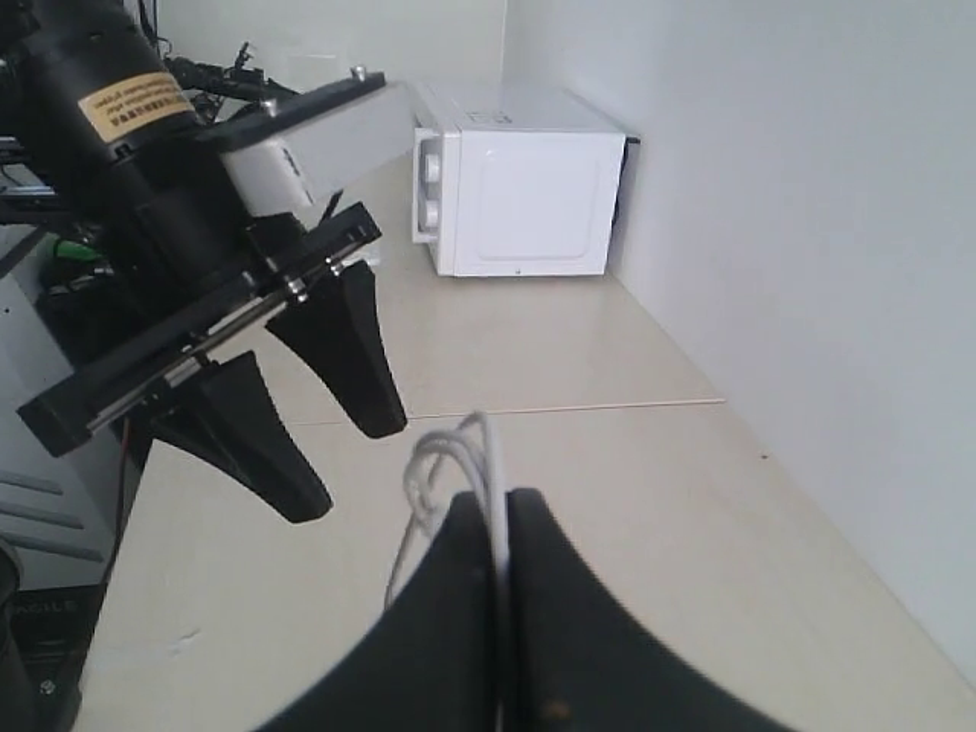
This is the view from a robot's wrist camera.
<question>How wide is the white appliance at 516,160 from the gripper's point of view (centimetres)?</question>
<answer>34.8</answer>
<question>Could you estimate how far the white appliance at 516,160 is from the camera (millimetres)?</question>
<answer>1227</answer>
